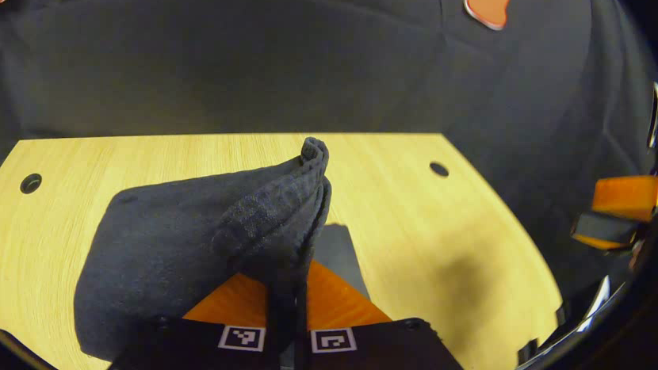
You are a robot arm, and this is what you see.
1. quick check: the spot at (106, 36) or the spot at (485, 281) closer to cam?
That would be the spot at (106, 36).
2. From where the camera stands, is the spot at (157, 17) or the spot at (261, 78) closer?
The closer one is the spot at (157, 17).
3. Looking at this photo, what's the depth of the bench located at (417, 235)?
Estimated at 43.4 cm.
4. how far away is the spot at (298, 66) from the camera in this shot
The camera is 38.3 cm from the spot at (298, 66).
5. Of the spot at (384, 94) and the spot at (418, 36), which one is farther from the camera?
That would be the spot at (384, 94).
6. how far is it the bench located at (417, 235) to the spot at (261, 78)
They're about 41.7 cm apart.
